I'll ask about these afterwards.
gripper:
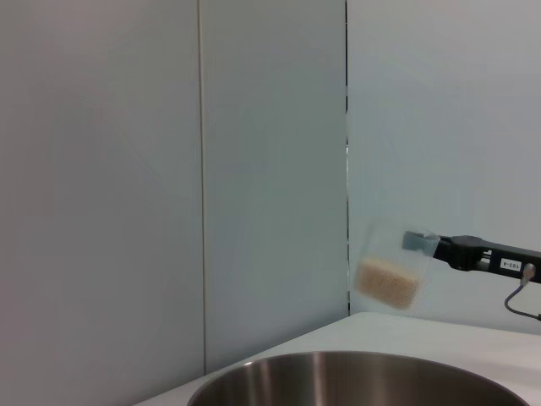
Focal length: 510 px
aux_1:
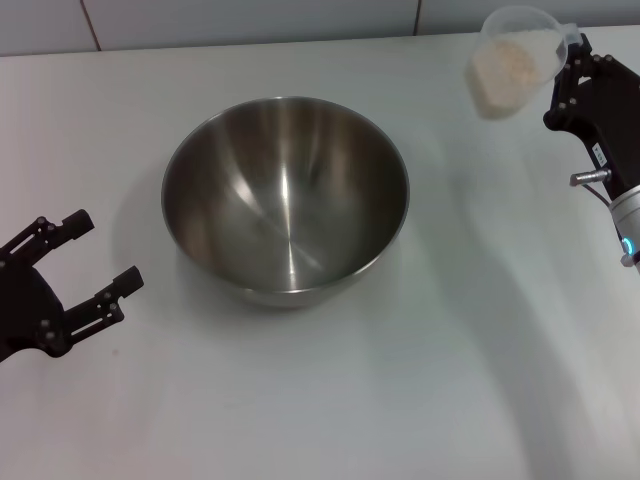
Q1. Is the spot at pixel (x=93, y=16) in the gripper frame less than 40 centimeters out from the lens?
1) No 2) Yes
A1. 1)

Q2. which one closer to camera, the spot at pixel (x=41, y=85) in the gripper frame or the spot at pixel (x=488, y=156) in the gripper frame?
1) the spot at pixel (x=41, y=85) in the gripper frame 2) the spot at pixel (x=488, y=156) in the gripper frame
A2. 1)

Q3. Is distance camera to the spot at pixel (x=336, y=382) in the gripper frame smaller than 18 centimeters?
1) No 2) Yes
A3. 1)

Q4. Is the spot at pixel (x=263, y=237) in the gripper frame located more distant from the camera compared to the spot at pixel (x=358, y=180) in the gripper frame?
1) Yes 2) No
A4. 2)

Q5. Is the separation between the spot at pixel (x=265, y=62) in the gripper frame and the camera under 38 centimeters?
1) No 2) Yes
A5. 1)

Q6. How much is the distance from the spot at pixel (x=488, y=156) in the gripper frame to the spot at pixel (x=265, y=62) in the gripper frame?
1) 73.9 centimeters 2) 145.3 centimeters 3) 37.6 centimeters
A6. 3)

